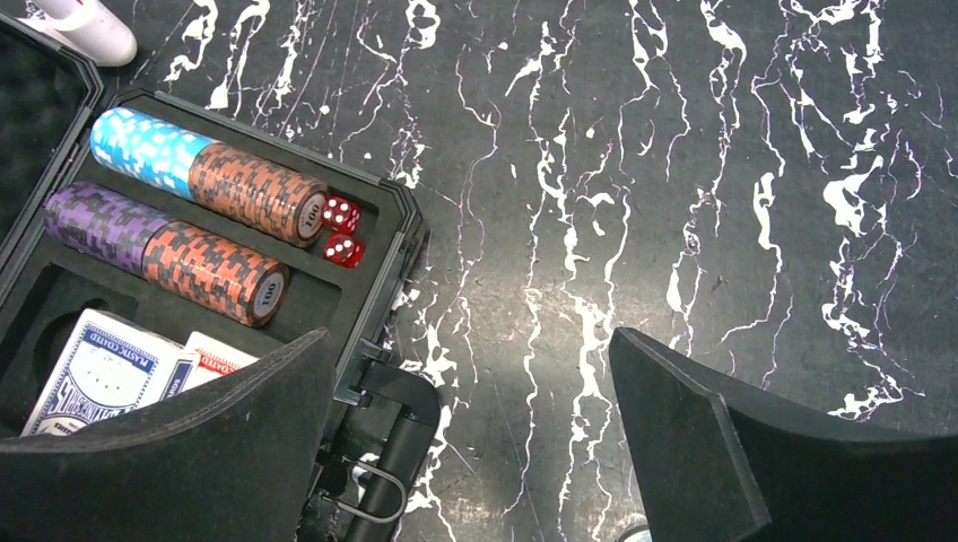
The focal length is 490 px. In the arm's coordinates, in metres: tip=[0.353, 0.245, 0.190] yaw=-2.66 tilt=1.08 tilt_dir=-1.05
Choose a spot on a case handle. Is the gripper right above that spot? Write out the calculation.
Case handle: at (390, 452)
Going straight down, the gripper lands at: (494, 358)
Gap right in the picture ≈ -0.060 m
Gap up in the picture ≈ -0.055 m
Picture right, in the arm's axes = (cos(yaw), sin(yaw)) = (cos(-2.66), sin(-2.66)) = (-0.886, -0.463)
Picture up, in the arm's axes = (-sin(yaw), cos(yaw)) = (0.463, -0.886)
Move = gap right · picture right + gap up · picture up = -0.060 · (-0.886, -0.463) + (-0.055) · (0.463, -0.886) = (0.028, 0.077) m
Goal = tip + move = (0.353, 0.245) + (0.028, 0.077) = (0.381, 0.322) m
Length of the move = √(0.028² + 0.077²) = 0.082 m
Lined up (within 0.02 m)? 0.082 ≥ 0.02, so no
